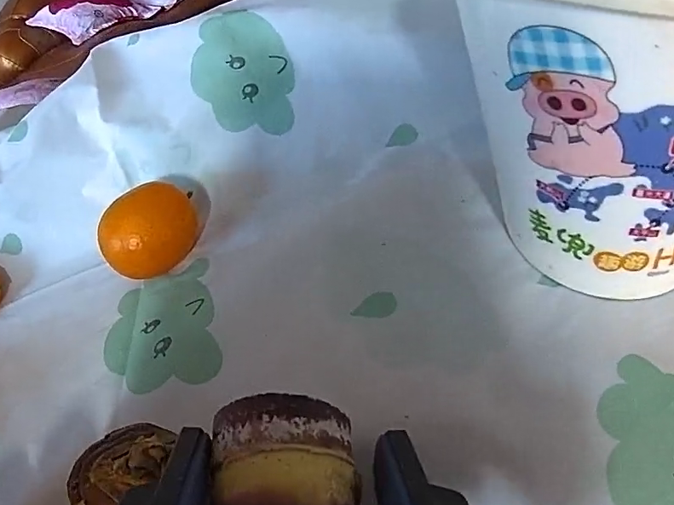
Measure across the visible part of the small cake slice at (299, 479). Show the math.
Real span: about 3.1 cm
Endpoints: (211, 475), (361, 482)
Span in pixels = sqrt((361 - 211)^2 + (482 - 475)^2) = 150 px
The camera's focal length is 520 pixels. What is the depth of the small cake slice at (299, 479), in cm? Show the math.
Depth = focal length * real span / span in pixels = 520 * 3.1 / 150 = 10.7 cm
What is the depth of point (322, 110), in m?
0.206
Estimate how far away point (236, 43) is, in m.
0.207
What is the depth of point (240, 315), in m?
0.171
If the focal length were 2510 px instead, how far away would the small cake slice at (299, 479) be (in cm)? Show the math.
Depth = focal length * real span / span in pixels = 2510 * 3.1 / 150 = 51.9 cm
